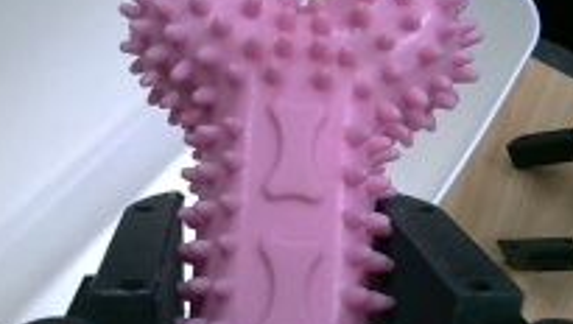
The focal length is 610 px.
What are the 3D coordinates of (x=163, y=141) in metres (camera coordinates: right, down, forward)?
(-0.075, -0.013, 0.363)

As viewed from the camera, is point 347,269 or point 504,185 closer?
point 347,269

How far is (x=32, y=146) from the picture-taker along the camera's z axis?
0.983ft

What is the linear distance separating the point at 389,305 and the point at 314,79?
0.036 m

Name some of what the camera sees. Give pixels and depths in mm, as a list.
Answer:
- pink spiky bone toy (297, 219): 87 mm

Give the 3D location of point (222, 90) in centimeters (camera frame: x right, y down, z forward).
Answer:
(-1.0, -1.1, 9.6)

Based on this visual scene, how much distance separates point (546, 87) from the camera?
0.455m

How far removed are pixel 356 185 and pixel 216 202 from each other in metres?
0.021

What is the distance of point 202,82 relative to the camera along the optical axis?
98 mm

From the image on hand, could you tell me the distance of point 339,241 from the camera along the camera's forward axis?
8.7 cm

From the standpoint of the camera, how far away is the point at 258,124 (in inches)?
3.65

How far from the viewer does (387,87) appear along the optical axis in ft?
0.330

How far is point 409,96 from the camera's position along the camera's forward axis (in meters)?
0.102

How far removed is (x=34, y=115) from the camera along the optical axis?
0.948 ft

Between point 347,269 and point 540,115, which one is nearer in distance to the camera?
point 347,269

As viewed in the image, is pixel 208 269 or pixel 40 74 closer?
pixel 208 269
